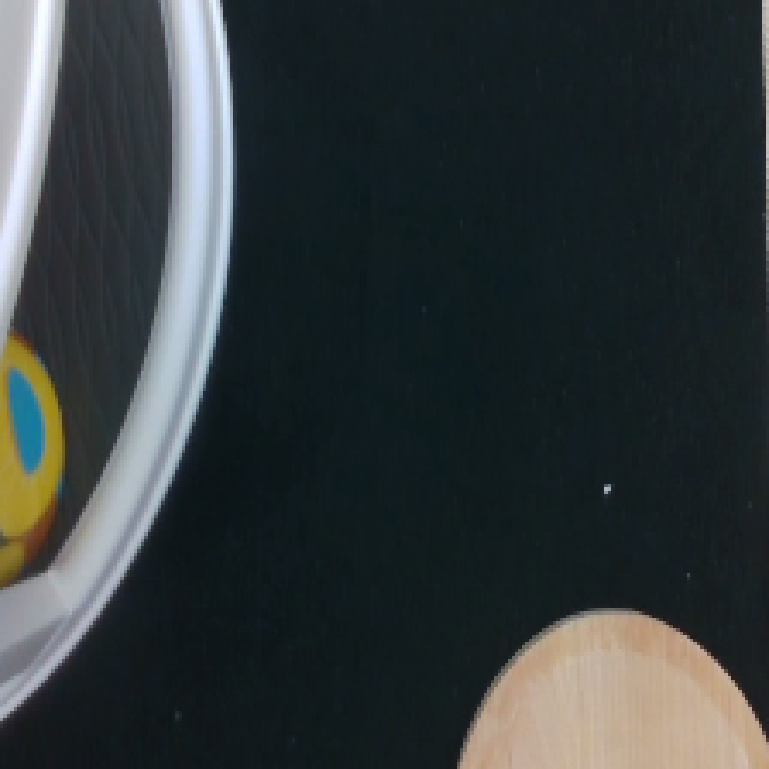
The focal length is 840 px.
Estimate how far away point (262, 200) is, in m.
0.305
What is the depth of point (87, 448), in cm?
29.8
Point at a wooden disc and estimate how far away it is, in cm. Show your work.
Position in the image: (619, 705)
Endpoints: (489, 690), (736, 690)
Size in the image = 736 - 489 = 247 px
Real size ≈ 8.7 cm
Distance from the camera = focal length * real size / size in the image = 840 * 8.7 / 247 = 29.6 cm
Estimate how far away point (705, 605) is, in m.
0.303
